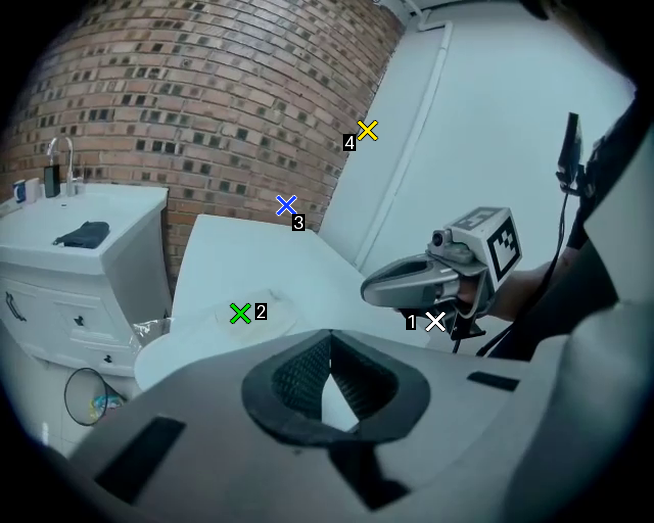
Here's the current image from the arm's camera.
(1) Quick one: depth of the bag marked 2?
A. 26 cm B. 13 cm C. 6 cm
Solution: A. 26 cm
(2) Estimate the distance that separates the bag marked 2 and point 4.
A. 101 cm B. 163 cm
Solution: A. 101 cm
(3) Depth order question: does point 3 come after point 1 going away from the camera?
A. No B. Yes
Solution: B. Yes
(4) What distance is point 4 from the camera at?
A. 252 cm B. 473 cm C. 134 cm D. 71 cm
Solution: D. 71 cm
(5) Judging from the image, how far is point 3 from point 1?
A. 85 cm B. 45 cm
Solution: A. 85 cm
